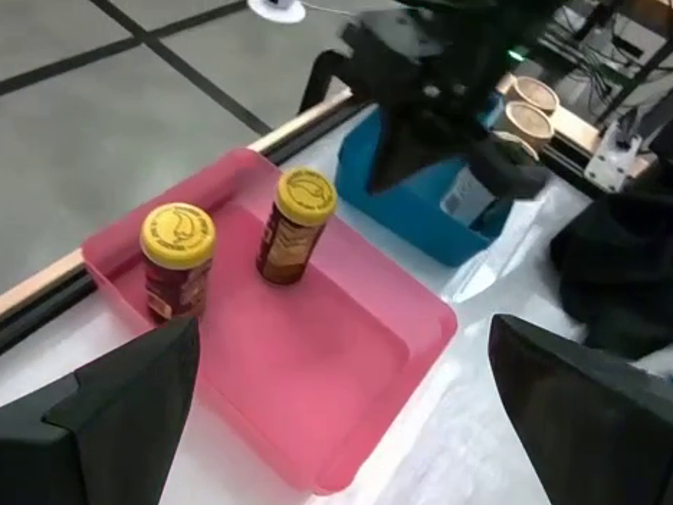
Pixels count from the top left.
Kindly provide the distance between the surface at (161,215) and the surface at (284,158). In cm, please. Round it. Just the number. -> 24
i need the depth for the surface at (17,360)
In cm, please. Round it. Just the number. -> 33
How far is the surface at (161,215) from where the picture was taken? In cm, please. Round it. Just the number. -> 31
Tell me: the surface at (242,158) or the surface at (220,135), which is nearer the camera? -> surface at (242,158)
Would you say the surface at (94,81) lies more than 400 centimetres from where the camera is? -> no
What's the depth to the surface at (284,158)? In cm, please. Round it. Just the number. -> 53
